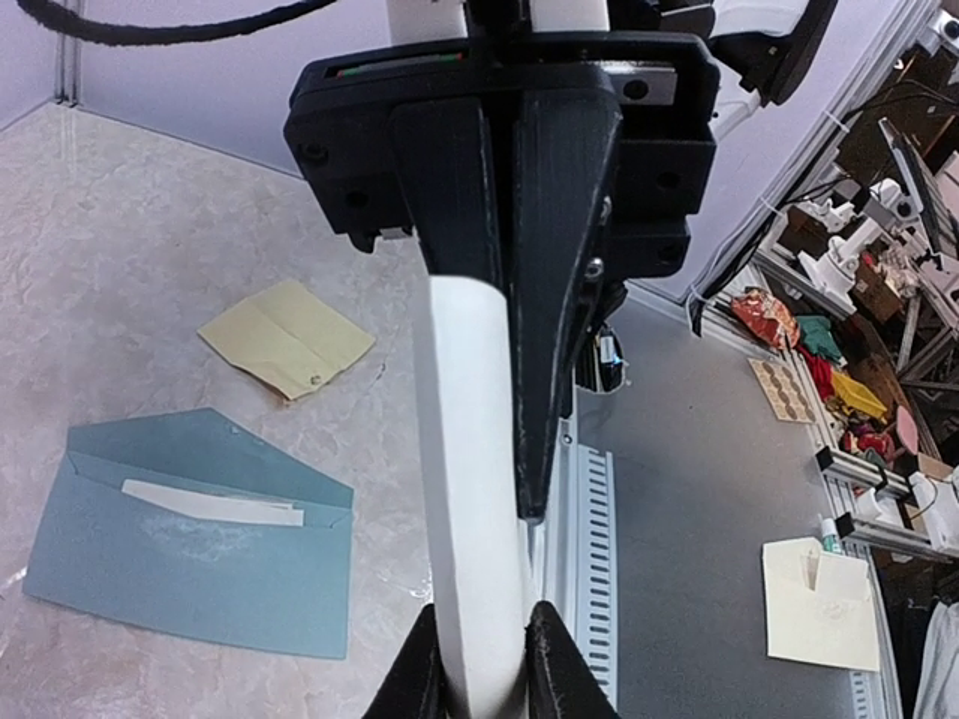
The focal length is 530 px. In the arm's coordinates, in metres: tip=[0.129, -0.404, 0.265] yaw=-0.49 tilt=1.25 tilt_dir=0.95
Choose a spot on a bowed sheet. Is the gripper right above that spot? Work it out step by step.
Bowed sheet: pixel (472, 495)
Going straight down, the gripper lands at: (487, 622)
Gap right in the image ~ -0.016 m
Gap up in the image ~ 0.009 m
Image right, in the arm's axes = (cos(yaw), sin(yaw)) = (cos(-0.49), sin(-0.49)) = (0.882, -0.471)
Image up, in the arm's axes = (-sin(yaw), cos(yaw)) = (0.471, 0.882)
Move = gap right * image right + gap up * image up = -0.016 * (0.882, -0.471) + 0.009 * (0.471, 0.882) = (-0.010, 0.015) m
Goal = tip + move = (0.129, -0.404) + (-0.010, 0.015) = (0.119, -0.389) m
Length of the move = sqrt((-0.010)**2 + 0.015**2) = 0.018 m
Lined up (within 0.02 m)? 0.018 < 0.02, so yes
